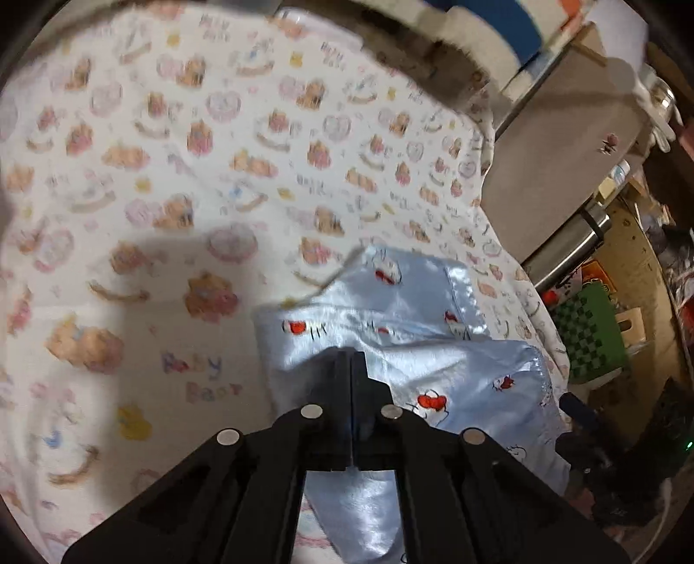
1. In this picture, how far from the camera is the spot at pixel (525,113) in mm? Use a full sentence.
The depth of the spot at pixel (525,113) is 324 mm.
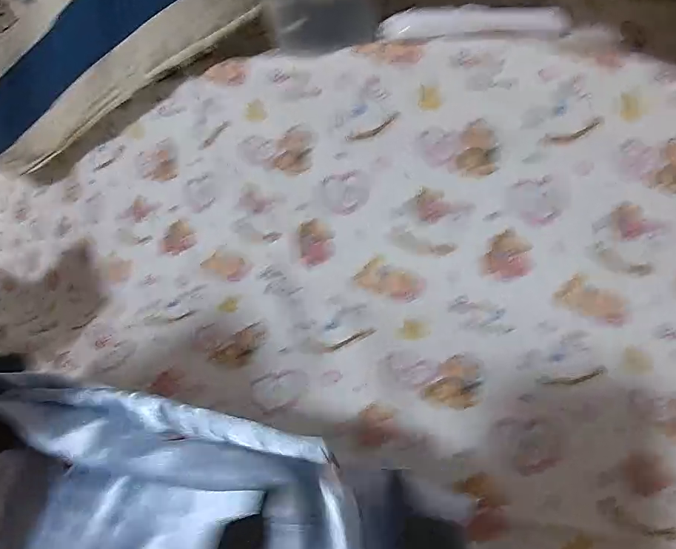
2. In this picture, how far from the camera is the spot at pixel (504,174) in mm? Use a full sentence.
The depth of the spot at pixel (504,174) is 274 mm.
